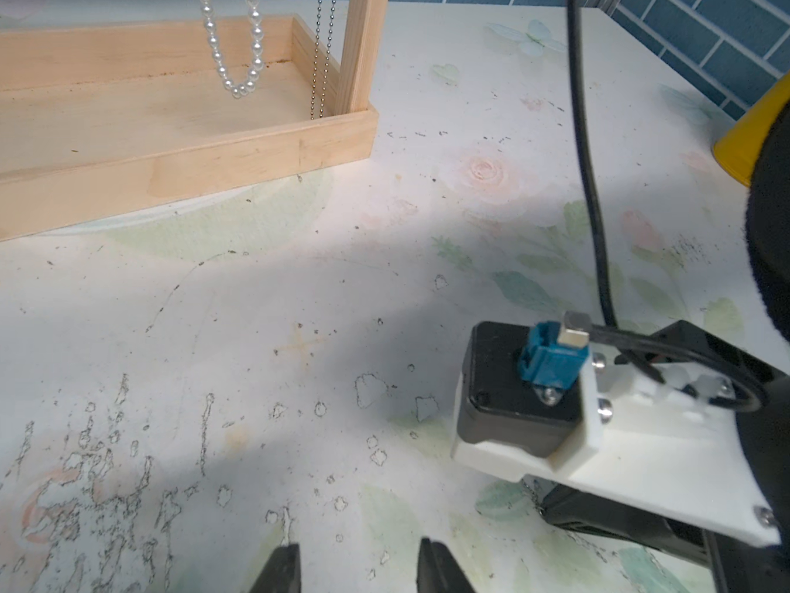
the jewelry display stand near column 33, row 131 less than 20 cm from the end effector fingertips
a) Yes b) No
b
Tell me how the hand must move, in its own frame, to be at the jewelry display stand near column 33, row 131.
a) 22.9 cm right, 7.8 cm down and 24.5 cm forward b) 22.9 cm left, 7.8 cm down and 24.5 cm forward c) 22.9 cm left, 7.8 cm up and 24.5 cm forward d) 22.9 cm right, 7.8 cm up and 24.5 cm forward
c
